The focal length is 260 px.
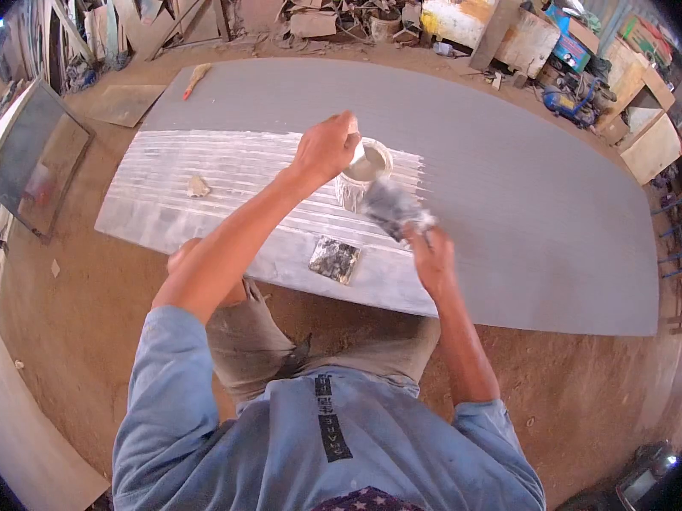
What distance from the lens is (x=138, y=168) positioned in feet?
1.968

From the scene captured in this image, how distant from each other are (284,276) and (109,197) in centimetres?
67.4

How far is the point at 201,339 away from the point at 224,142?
0.558 metres

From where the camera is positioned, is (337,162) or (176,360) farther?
(337,162)

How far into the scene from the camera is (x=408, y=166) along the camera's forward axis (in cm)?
58.7

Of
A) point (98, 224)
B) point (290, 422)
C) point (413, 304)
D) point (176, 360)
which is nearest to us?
point (176, 360)

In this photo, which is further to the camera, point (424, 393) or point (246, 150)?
point (424, 393)

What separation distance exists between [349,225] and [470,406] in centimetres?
42.8

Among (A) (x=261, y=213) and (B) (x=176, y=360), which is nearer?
(B) (x=176, y=360)

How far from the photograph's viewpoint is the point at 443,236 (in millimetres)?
351

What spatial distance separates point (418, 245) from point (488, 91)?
1.344m

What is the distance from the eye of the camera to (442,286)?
0.341 meters

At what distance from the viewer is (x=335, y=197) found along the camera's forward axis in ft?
1.856

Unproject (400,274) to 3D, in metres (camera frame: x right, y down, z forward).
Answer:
(0.124, 0.041, 0.536)

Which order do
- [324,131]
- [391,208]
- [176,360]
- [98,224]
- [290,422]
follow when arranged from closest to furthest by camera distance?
[176,360], [290,422], [324,131], [391,208], [98,224]

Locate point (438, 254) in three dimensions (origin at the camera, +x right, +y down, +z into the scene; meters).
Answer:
(0.134, -0.001, 0.343)

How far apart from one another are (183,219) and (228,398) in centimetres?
43.6

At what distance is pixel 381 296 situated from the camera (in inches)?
20.82

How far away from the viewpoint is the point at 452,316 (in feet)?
1.124

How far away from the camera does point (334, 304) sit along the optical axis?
0.803 m

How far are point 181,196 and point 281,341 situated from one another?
17.37 inches

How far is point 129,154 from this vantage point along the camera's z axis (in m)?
0.614

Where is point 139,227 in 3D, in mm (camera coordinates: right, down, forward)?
(-558, -73, 566)
